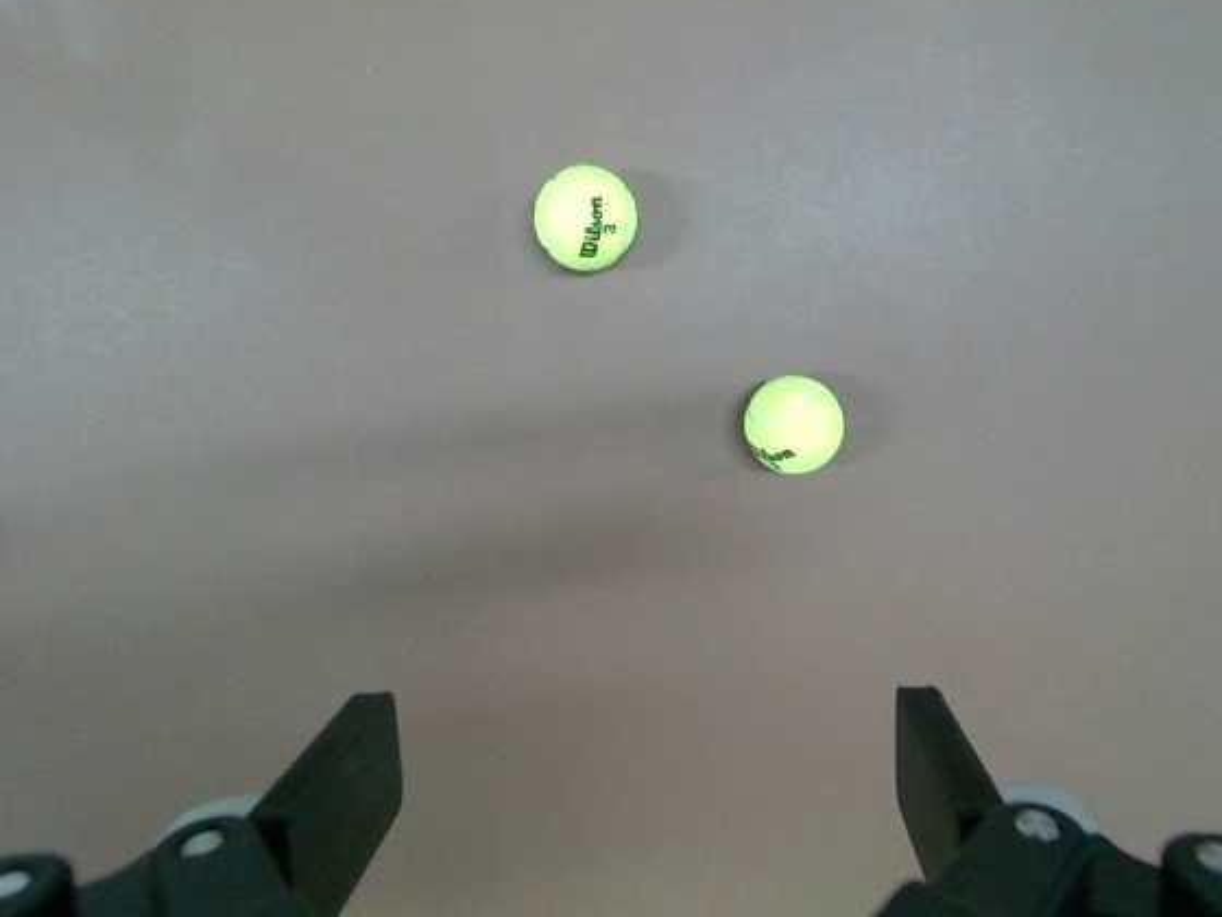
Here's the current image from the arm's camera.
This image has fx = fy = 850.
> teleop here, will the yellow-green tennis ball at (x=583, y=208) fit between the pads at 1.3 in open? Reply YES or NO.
NO
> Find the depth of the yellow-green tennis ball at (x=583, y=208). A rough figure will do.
54 cm
